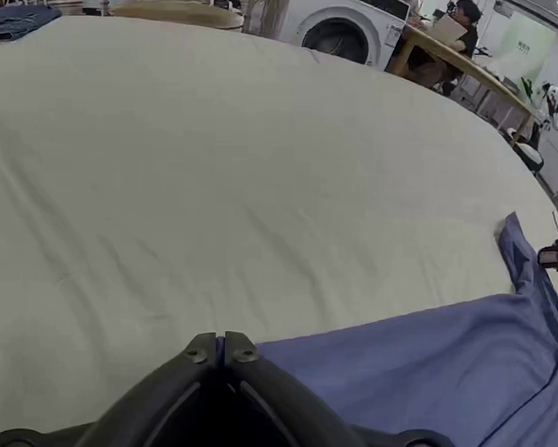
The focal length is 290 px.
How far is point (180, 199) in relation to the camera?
0.235 metres

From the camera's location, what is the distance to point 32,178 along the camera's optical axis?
188 mm

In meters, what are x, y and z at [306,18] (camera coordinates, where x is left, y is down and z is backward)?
(-0.168, -0.890, -1.058)

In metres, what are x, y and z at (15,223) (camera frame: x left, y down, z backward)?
(0.204, 0.003, -0.159)

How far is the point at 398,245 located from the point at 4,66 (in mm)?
651

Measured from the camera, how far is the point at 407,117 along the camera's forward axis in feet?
1.972

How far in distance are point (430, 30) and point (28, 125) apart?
2107mm

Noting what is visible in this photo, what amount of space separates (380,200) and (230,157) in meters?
0.186

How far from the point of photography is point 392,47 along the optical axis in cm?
121.1

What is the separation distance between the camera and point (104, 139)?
0.249 meters

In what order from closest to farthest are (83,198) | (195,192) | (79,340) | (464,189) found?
(79,340) < (83,198) < (195,192) < (464,189)

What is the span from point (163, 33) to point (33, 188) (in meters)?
0.536

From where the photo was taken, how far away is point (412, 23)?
1637 millimetres

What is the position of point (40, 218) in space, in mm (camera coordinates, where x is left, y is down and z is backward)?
(185, -2, -171)

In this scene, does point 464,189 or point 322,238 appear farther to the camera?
point 464,189

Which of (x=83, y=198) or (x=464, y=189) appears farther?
(x=464, y=189)

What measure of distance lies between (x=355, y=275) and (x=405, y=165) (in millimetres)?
260

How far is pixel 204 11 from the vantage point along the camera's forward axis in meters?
1.289

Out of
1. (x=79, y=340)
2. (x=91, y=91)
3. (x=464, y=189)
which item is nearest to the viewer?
(x=79, y=340)

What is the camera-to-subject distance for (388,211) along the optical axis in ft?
1.086

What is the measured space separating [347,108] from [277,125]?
19.5 cm

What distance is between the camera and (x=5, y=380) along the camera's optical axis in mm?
99

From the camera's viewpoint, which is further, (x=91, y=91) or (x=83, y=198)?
(x=91, y=91)
